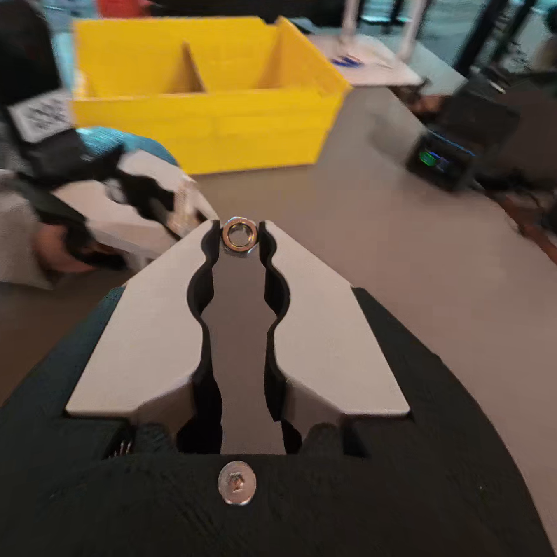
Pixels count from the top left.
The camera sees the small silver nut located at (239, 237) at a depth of 15.0 centimeters.
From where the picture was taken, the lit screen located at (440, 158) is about 41.4 centimeters away.
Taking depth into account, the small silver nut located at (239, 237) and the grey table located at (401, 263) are 24.7 centimeters apart.
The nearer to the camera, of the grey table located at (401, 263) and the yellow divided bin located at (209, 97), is the yellow divided bin.
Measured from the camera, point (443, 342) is 31.0 centimeters away.
